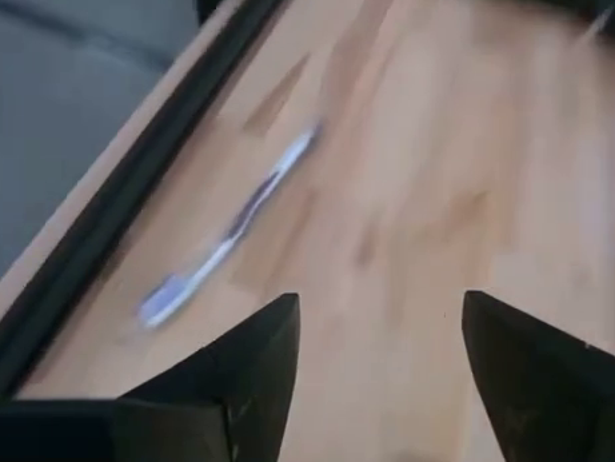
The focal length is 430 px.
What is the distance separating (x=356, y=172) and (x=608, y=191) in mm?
216

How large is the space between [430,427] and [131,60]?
1615mm

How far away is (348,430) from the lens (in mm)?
233

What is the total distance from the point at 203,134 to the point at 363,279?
159 millimetres

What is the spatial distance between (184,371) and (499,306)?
6.6cm

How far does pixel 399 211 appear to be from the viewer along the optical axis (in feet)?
1.010

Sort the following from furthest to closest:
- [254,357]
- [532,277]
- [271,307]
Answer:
1. [532,277]
2. [271,307]
3. [254,357]

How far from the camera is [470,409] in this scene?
9.58 inches

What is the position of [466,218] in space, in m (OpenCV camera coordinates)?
(0.118, -0.009, 0.311)

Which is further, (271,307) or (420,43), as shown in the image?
(420,43)

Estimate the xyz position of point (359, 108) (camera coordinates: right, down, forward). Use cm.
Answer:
(4.3, -10.1, 35.4)

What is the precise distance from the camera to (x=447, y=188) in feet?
1.056

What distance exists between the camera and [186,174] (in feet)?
1.002

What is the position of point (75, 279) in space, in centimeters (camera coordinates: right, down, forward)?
(-12.8, 2.7, 25.0)

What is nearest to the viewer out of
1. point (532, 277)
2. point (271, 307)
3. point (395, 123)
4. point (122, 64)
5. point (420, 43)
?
point (271, 307)

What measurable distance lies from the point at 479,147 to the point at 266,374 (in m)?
0.325

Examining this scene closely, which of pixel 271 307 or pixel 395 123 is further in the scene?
pixel 395 123

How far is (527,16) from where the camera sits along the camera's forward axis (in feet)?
1.484

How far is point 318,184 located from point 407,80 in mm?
145

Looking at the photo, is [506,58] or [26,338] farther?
[506,58]

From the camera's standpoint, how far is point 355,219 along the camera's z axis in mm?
301

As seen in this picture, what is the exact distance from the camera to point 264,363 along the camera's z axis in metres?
0.074

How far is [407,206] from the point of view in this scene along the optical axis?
31.1 centimetres
